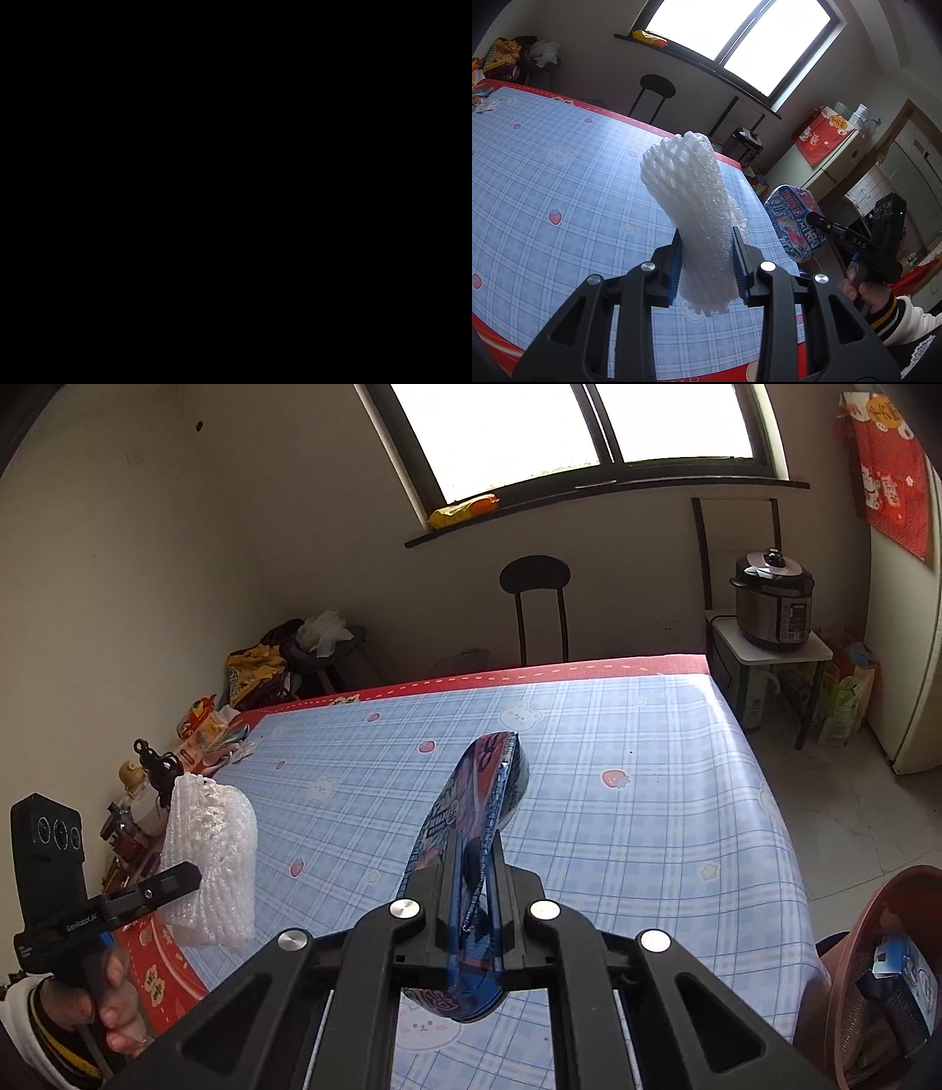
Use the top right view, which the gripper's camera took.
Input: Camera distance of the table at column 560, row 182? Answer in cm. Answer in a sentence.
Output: It's 26.0 centimetres away.
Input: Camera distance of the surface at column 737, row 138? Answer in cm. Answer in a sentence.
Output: It's 130.4 centimetres away.
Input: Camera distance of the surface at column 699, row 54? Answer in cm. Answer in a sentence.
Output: It's 110.7 centimetres away.
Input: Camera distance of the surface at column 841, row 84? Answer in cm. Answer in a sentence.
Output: It's 133.3 centimetres away.
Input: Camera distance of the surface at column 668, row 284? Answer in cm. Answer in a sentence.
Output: It's 6.8 centimetres away.
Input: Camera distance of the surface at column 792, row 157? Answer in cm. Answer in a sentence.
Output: It's 168.5 centimetres away.
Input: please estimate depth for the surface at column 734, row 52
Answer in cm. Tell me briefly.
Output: Looks like 116.1 centimetres.
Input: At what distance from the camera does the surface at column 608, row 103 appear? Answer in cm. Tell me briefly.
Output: Estimated at 110.1 centimetres.
